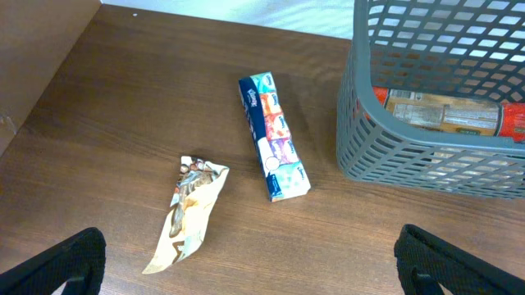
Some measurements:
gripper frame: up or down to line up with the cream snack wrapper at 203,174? Down
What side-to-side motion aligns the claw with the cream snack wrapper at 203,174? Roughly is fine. Left: 11 centimeters
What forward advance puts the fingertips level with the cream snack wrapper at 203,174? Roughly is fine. 34 centimeters
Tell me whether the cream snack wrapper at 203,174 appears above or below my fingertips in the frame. Above
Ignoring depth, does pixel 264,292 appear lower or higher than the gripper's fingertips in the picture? Lower
